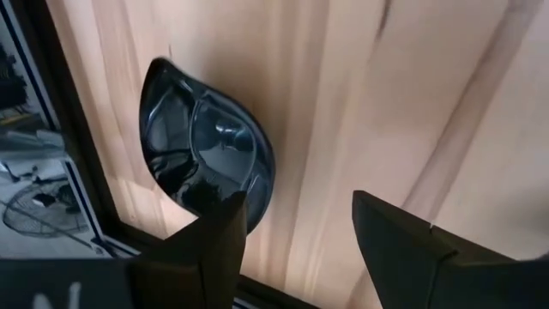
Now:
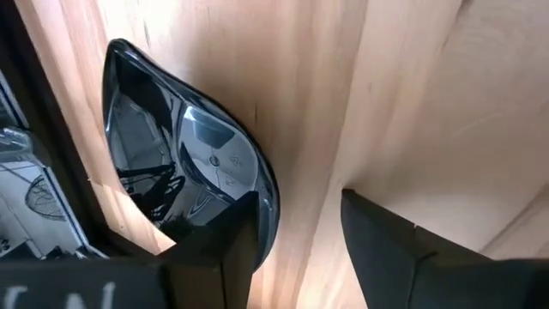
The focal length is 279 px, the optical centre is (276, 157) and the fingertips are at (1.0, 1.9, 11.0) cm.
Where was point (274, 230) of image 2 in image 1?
[269, 196]
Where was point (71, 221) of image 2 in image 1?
[88, 213]
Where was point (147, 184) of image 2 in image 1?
[179, 161]
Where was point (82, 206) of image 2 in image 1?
[98, 199]
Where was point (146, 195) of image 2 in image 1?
[177, 169]
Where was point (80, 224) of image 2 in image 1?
[96, 216]
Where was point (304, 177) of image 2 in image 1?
[289, 154]
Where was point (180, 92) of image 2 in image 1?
[201, 94]
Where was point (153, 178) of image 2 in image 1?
[185, 156]
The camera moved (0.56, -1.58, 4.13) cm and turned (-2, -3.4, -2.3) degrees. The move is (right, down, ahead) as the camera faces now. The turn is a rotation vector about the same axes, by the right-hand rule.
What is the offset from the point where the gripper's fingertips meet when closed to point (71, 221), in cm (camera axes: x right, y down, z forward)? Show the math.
Same point in image 1: (88, 213)
Lens distortion: small
With the camera's turn undone = (88, 213) rotated by (2, 3.4, 2.3) degrees = (110, 194)
Disparity in x = 110 - 71 = 39 px
Pixels from centre = 110 - 276 = -166 px
Depth = (focal length * move right - pixels from centre * move ahead) / disparity = (279 * 0.56 - (-166) * 4.13) / 39 = (156.24 - (-685.58)) / 39 = 841.82 / 39 = 21.6 cm
Right of the camera ≈ -16.1 cm
Down from the camera ≈ 5.0 cm
Offset = (right, down, depth) - fingertips = (-16.1, 5.0, 21.6) - (1.0, 1.9, 11.0) = (-17.1, 3.1, 10.6) cm
Between the fingers? no
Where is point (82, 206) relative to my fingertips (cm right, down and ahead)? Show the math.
Same point in image 1: (98, 199)
Lens distortion: small
With the camera's turn undone = (98, 199) rotated by (2, 3.4, 2.3) degrees = (120, 181)
Disparity in x = 120 - 82 = 38 px
Pixels from centre = 120 - 276 = -156 px
Depth = (focal length * move right - pixels from centre * move ahead) / disparity = (279 * 0.56 - (-156) * 4.13) / 38 = (156.24 - (-644.28)) / 38 = 800.52 / 38 = 21.1 cm
Right of the camera ≈ -14.9 cm
Down from the camera ≈ 3.7 cm
Offset = (right, down, depth) - fingertips = (-14.9, 3.7, 21.1) - (1.0, 1.9, 11.0) = (-15.9, 1.8, 10.1) cm
Between the fingers? no
